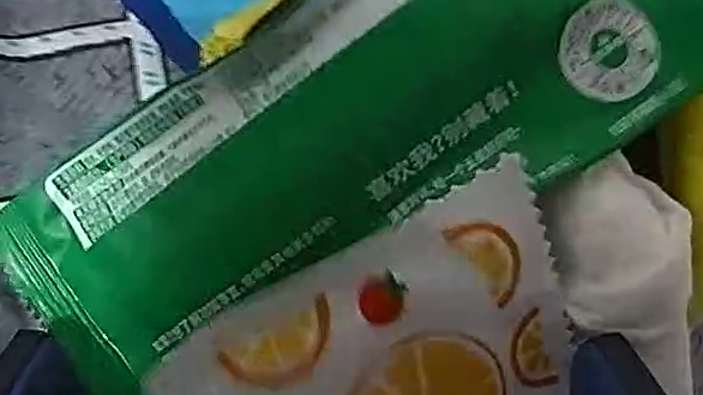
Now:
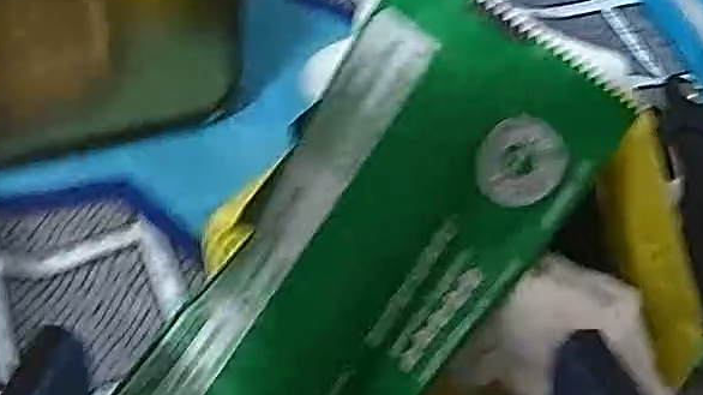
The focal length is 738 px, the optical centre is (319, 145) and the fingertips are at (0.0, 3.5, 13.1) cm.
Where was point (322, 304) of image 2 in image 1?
[329, 132]
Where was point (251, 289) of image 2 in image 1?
[257, 88]
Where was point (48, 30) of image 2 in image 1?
out of view
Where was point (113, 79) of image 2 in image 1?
out of view
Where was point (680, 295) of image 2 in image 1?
out of view
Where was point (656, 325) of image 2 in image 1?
[698, 252]
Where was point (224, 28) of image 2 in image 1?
out of view
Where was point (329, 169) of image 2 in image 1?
out of view
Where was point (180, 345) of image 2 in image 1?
[155, 128]
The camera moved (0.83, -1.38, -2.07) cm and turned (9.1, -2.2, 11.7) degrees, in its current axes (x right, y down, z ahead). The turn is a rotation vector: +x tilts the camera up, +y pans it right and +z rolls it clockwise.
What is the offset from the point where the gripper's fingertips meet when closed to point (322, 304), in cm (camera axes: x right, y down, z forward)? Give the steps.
Match in image 1: (329, 132)
Lens distortion: small
Without the rotation = (329, 132) rotated by (-9.1, 2.2, -11.7) degrees = (367, 244)
Shift in y = 244 - 304 = -60 px
Pixels from centre = 244 - 145 = 99 px
Depth = (focal length * move down - pixels from centre * move ahead) / shift = (738 * (-1.38) - 99 * (-2.07)) / (-60) = (-1018.44 - (-204.93)) / (-60) = -813.51 / (-60) = 13.6 cm
Right of the camera = (x - centre x) * depth / focal length = (322 - 319) * 13.6 / 738 = 0.1 cm
Down from the camera = (y - centre y) * depth / focal length = (304 - 145) * 13.6 / 738 = 2.9 cm
From the fingertips = (right, down, depth) - fingertips = (0.1, 2.9, 13.6) - (0.0, 3.5, 13.1) = (0.1, -0.6, 0.5) cm
Is that point where the fingertips would close? maybe
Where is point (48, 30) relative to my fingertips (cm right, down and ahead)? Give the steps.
Match in image 1: out of view, so can't triangulate
Depth by eye ~ 15.4 cm
Right of the camera ~ -6.0 cm
Down from the camera ~ -2.5 cm
From the fingertips = (right, down, depth) - fingertips = (-6.0, -2.5, 15.4) - (0.0, 3.5, 13.1) = (-6.0, -6.0, 2.3) cm
Is that point where the fingertips would close? no
